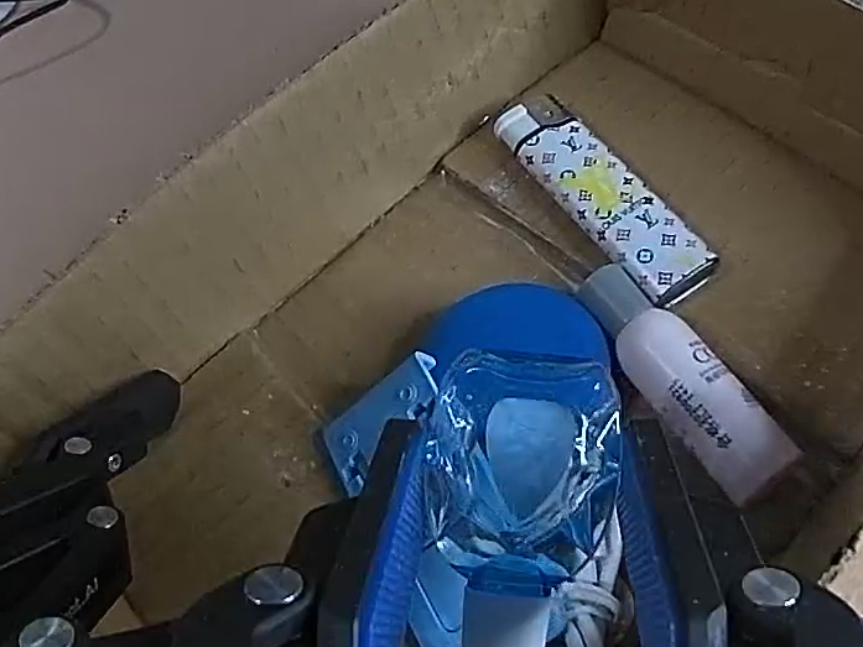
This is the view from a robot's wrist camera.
Q1. To move the white bottle at column 691, row 387 toward the middle of the image, do I slide it left or right?
a: right
b: left
A1. b: left

Q2. When the white bottle at column 691, row 387 is dragged toward the photo's centre, which side of it trails, left or right?
a: right
b: left
A2. a: right

